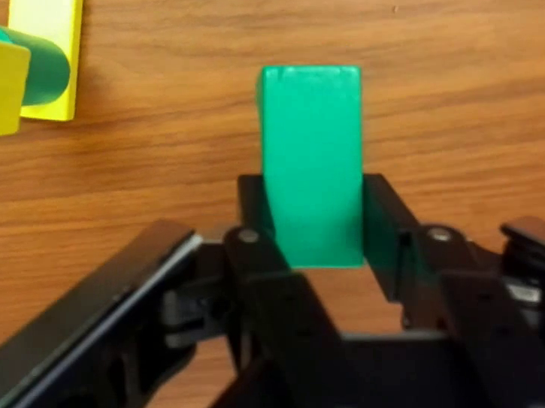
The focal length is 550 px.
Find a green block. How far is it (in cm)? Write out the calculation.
Location: (313, 161)
Endpoints: (308, 65), (313, 267)
Apparent size = sqrt((313 - 308)^2 + (267 - 65)^2) = 202 px
Actual size: about 5.8 cm
Distance = focal length * actual size / apparent size = 550 * 5.8 / 202 = 15.8 cm
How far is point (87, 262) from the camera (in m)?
0.26
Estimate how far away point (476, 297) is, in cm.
9.9
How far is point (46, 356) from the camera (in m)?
0.09
